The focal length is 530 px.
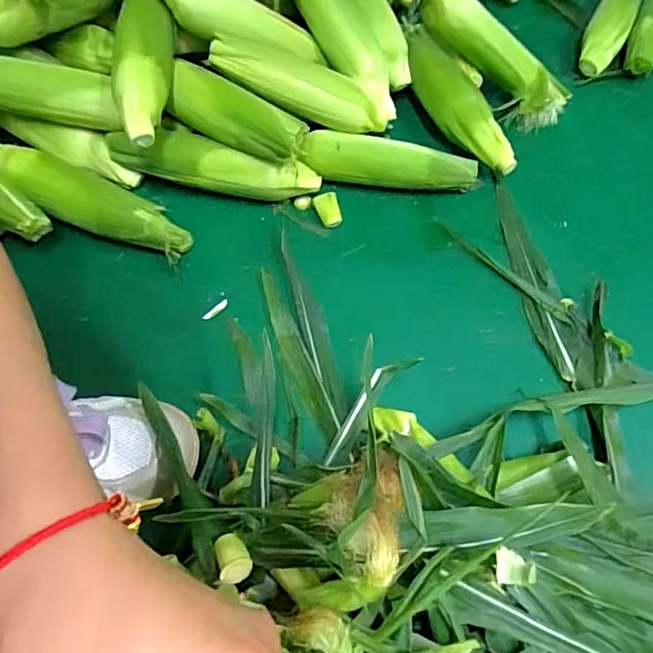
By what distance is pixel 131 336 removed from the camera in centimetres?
55.2

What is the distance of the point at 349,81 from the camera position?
0.557m

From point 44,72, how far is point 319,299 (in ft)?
1.176

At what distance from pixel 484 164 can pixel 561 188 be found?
4.10 inches

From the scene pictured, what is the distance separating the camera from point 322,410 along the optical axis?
19.90 inches

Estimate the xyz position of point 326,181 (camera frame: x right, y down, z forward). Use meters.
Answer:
(0.001, -0.168, 0.608)

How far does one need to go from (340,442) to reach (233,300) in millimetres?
192

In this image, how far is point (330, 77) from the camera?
22.32 inches

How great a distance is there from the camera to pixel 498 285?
0.573m

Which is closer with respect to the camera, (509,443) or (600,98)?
(509,443)

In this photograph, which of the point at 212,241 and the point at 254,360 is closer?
the point at 254,360

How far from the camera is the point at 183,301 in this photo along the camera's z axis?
1.848 feet

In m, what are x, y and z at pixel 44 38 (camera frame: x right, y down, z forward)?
(-0.296, -0.303, 0.566)

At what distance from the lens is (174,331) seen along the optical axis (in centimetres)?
55.2

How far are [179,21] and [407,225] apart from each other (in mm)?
326

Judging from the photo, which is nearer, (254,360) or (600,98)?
(254,360)

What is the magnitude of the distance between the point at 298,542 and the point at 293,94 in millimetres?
442

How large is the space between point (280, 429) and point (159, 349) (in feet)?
0.494

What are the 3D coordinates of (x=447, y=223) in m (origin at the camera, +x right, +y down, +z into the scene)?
(0.141, -0.120, 0.605)

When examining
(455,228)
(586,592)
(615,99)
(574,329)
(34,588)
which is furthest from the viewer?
(615,99)

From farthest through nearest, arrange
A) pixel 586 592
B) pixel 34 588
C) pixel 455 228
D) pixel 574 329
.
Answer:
pixel 455 228 > pixel 574 329 > pixel 586 592 > pixel 34 588

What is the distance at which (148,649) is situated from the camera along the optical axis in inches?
6.25

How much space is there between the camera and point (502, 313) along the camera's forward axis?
1.837ft
